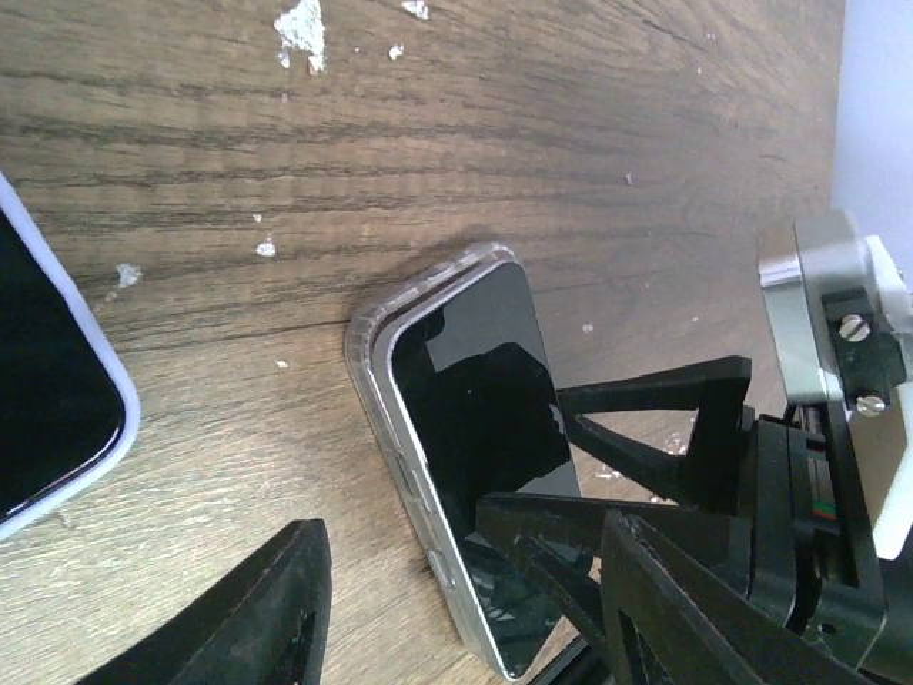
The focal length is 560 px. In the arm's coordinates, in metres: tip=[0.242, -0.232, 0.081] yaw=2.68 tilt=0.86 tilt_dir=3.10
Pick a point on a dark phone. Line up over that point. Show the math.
Dark phone: at (471, 367)
Where the gripper would land: (257, 457)
Offset right in the image ~ 0.066 m
Offset up in the image ~ 0.017 m
Image right, in the arm's axes = (cos(yaw), sin(yaw)) = (cos(2.68), sin(2.68)) = (-0.895, 0.445)
Image up, in the arm's axes = (-sin(yaw), cos(yaw)) = (-0.445, -0.895)
Move = offset right * image right + offset up * image up = 0.066 * (-0.895, 0.445) + 0.017 * (-0.445, -0.895) = (-0.067, 0.014) m
Target = tip + move = (0.242, -0.232) + (-0.067, 0.014) = (0.175, -0.218) m
Length of the move = sqrt((-0.067)**2 + 0.014**2) = 0.068 m
Lined up already (within 0.02 m)? 0.068 >= 0.02, so no
